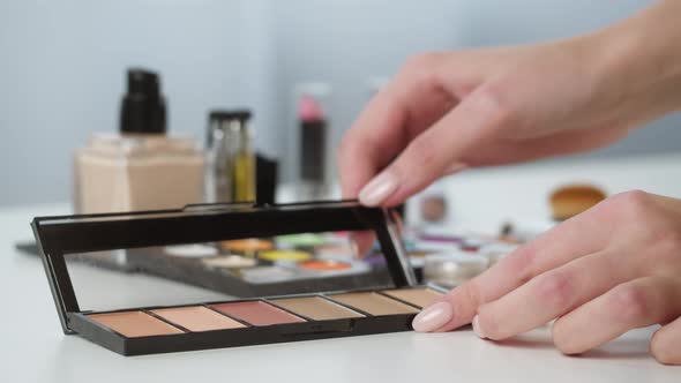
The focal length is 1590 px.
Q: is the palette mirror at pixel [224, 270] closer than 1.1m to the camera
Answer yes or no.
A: yes
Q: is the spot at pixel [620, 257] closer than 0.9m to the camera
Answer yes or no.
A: yes
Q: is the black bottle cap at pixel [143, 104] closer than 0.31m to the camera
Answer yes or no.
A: no
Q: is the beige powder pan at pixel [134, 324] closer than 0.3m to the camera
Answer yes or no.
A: no
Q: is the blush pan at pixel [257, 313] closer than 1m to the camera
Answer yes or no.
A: yes
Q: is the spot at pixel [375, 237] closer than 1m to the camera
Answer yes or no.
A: yes
